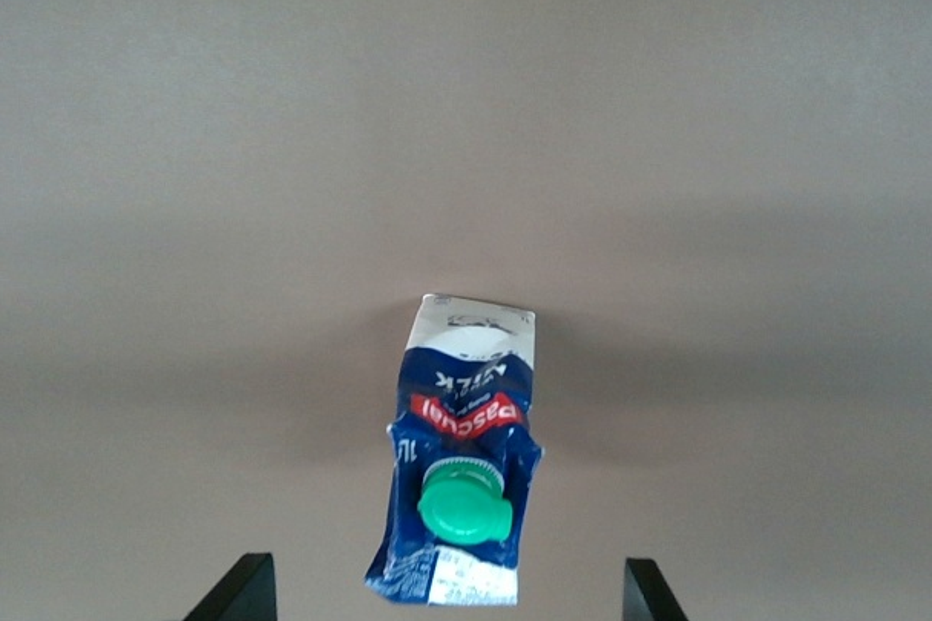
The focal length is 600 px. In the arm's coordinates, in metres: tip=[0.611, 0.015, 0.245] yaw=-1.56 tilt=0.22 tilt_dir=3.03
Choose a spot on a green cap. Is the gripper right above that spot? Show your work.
Green cap: at (465, 508)
Spot straight below the gripper: (467, 468)
Offset right in the image ~ -0.001 m
Offset up in the image ~ -0.013 m
Image right, in the arm's axes = (cos(yaw), sin(yaw)) = (cos(-1.56), sin(-1.56)) = (0.011, -1.000)
Image up, in the arm's axes = (-sin(yaw), cos(yaw)) = (1.000, 0.011)
Move = offset right * image right + offset up * image up = -0.001 * (0.011, -1.000) + (-0.013) * (1.000, 0.011) = (-0.013, 0.001) m
Goal = tip + move = (0.611, 0.015) + (-0.013, 0.001) = (0.598, 0.016) m
Distance to move = sqrt((-0.013)**2 + 0.001**2) = 0.013 m
Lined up (within 0.02 m)? 0.013 < 0.02, so yes
